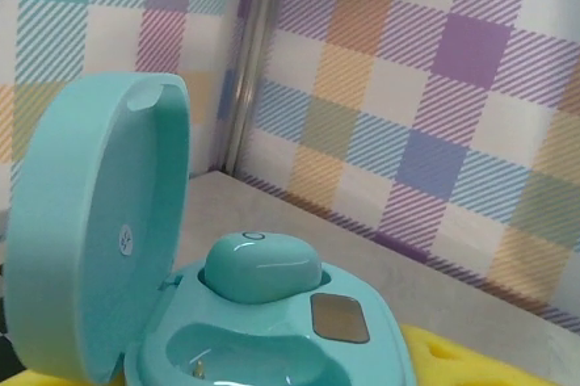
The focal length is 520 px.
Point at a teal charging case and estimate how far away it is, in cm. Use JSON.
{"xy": [290, 382], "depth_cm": 6.8}
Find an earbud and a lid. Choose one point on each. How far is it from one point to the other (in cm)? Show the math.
Earbud: pixel (252, 267), depth ≈ 8.4 cm
Lid: pixel (80, 181), depth ≈ 5.0 cm
Difference in the image plane ≈ 2.2 cm
Depth difference = 8.4 - 5.0 = 3.4 cm
Distance = √(difference in the image plane² + depth difference²) = √(2.2² + 3.4²) = 4.0 cm
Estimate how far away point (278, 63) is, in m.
0.88
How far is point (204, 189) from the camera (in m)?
0.81
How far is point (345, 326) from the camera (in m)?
0.08
